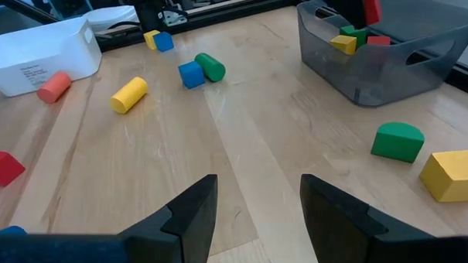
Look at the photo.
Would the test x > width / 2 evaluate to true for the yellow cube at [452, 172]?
Yes.

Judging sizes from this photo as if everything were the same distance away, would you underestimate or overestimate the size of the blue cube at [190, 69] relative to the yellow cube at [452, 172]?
Underestimate.

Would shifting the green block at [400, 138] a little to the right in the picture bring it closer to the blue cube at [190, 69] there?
No.

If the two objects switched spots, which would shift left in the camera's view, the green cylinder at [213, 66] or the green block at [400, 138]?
The green block.

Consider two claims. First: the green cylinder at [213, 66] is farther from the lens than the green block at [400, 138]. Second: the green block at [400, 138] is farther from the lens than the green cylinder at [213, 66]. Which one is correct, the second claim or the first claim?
The first claim.

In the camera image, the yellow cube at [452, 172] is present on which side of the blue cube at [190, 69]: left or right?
Right.

